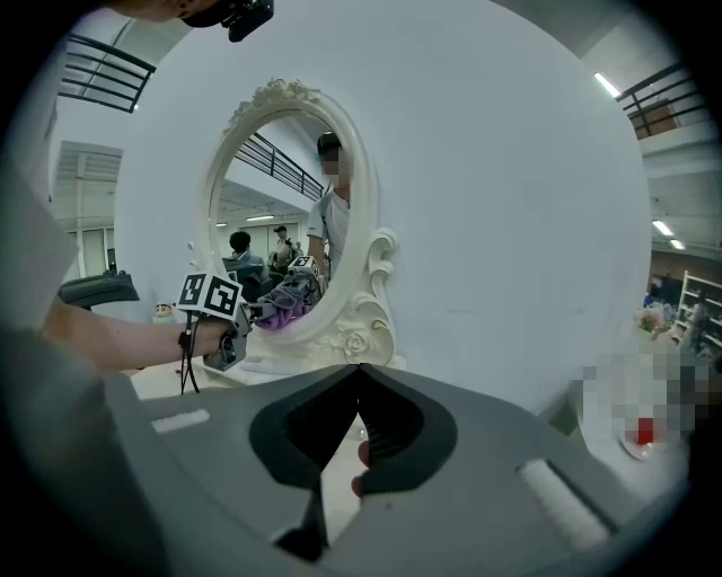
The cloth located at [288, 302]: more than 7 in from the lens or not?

Yes

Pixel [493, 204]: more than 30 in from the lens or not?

No

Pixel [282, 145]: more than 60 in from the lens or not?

Yes

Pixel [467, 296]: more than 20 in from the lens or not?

No

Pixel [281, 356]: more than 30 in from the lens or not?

No

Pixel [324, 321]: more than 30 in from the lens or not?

No

